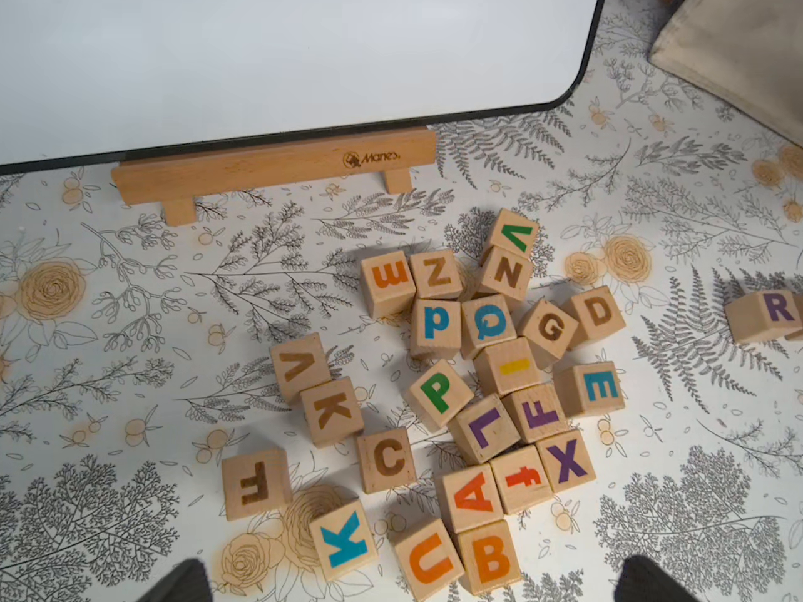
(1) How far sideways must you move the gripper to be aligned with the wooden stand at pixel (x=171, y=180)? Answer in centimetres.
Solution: 13.8 cm to the left.
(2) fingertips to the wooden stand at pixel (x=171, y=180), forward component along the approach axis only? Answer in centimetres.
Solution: 19.6 cm.
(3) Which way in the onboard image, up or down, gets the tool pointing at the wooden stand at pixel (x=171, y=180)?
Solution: Up.
